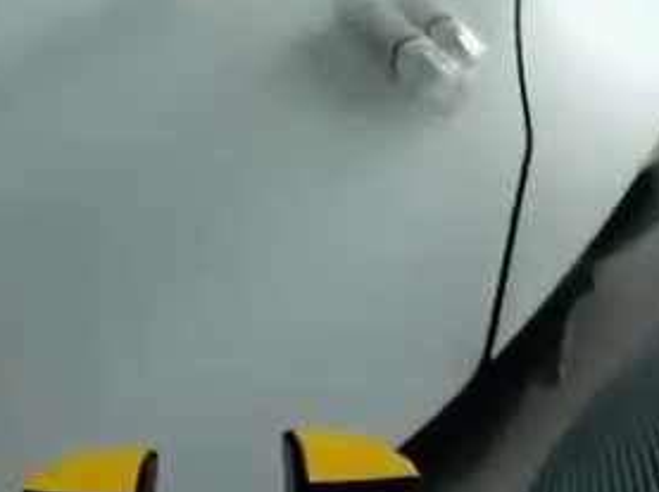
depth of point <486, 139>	30.0 cm.
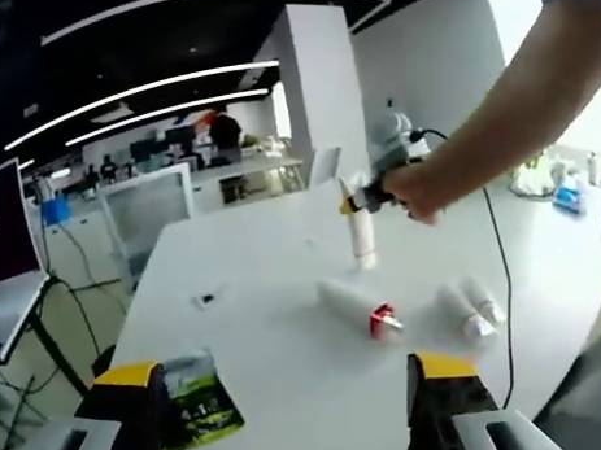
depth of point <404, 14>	245.4 cm.
